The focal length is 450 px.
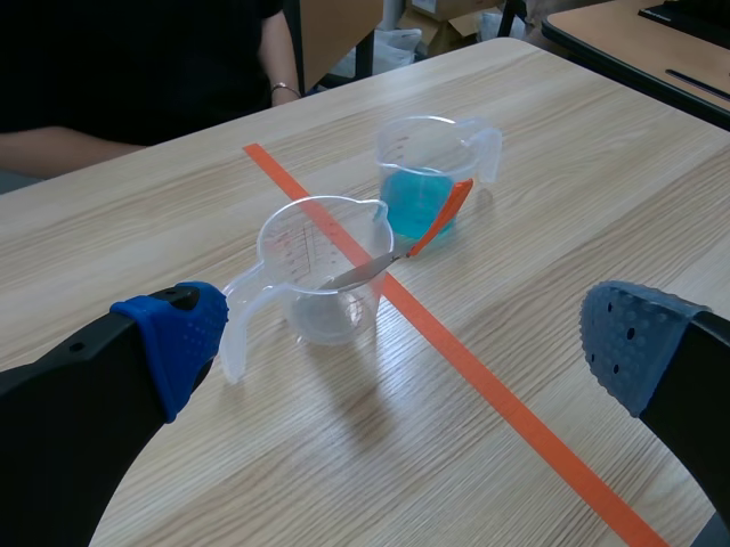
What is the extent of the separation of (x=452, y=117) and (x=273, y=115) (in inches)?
9.19

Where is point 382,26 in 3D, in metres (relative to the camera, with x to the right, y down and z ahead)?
(0.070, -1.274, 2.210)

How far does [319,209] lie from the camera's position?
0.34 meters

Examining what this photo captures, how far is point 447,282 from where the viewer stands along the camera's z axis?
1.327ft

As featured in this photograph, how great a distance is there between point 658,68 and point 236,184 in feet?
2.25

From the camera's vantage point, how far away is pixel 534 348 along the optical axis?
1.188 ft

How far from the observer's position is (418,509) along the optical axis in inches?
11.07

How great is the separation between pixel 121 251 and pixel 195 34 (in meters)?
0.41

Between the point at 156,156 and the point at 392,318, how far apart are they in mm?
343

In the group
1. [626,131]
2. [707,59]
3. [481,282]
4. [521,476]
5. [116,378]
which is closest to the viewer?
[116,378]

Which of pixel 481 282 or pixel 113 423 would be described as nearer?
pixel 113 423

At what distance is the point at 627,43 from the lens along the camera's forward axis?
0.77 meters

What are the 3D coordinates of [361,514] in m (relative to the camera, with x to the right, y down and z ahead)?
(-0.005, 0.145, 0.279)

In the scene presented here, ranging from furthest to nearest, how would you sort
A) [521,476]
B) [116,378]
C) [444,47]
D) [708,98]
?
[444,47] → [708,98] → [521,476] → [116,378]

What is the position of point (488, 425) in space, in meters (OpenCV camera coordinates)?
(0.086, 0.102, 0.319)

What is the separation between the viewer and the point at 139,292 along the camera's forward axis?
1.262ft

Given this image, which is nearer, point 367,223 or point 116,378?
point 116,378

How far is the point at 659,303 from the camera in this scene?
3.24 inches

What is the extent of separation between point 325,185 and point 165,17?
370mm

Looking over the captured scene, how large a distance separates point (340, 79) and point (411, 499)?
207.1cm

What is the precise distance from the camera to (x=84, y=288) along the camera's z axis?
0.38 meters

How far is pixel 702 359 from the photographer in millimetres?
75
